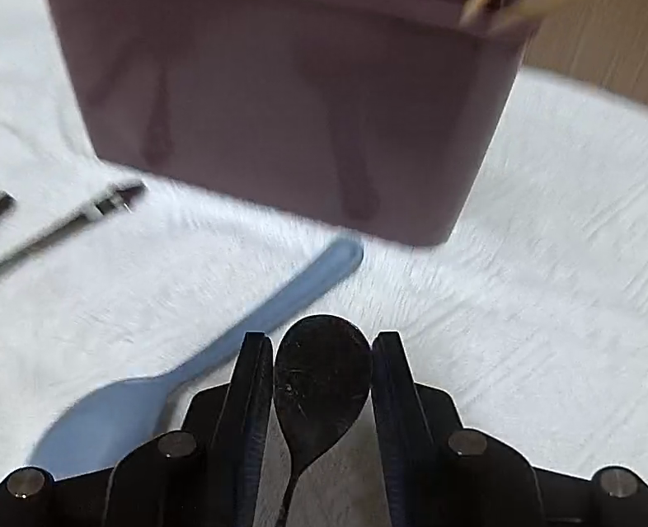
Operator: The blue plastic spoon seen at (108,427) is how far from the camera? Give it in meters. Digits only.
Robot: 0.138
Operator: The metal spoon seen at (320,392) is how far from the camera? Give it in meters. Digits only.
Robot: 0.105
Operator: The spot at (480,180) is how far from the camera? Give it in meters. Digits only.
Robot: 0.227
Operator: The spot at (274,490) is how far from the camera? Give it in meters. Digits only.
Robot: 0.145
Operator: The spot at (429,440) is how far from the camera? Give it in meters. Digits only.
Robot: 0.085
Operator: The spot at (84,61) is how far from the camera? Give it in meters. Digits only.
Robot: 0.175
